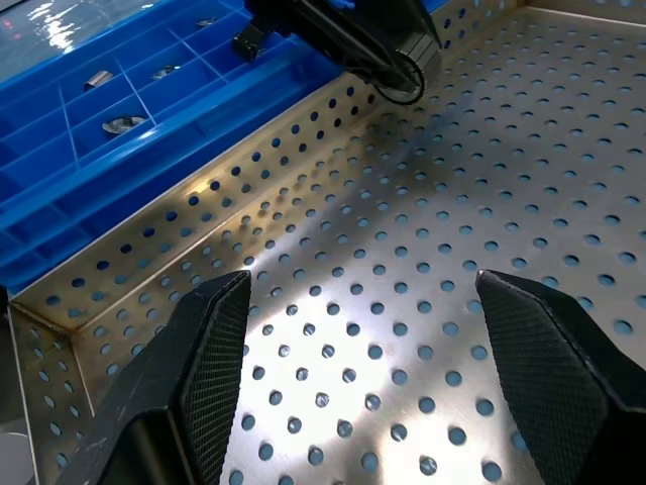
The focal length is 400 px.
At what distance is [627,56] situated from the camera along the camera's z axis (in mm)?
251

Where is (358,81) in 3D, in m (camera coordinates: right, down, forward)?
(0.027, -0.108, 0.262)

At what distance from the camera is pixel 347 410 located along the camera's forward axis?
167 mm

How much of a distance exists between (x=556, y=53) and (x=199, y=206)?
26.1 cm

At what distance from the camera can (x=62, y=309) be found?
0.223 m

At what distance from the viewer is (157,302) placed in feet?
0.761

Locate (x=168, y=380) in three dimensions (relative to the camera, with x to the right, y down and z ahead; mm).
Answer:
(-23, 20, 60)

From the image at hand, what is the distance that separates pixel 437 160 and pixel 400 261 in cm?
7.7

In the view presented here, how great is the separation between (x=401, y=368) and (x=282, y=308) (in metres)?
0.068

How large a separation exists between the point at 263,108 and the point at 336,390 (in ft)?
0.571

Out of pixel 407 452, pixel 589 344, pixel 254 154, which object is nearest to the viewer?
pixel 589 344

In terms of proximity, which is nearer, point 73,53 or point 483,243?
point 483,243

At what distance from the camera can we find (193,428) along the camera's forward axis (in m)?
0.062

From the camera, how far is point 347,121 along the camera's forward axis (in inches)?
10.80

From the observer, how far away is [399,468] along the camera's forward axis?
15.0 centimetres

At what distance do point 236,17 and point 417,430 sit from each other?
0.372 metres

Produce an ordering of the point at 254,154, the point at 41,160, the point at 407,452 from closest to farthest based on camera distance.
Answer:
the point at 407,452, the point at 254,154, the point at 41,160

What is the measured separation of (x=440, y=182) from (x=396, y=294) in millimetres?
77

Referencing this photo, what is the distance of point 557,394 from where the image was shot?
69 mm

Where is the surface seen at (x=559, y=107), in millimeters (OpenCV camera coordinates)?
(147, -84, 239)

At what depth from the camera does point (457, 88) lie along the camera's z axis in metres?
0.275

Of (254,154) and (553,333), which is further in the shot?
(254,154)

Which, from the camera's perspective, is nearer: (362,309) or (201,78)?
(362,309)
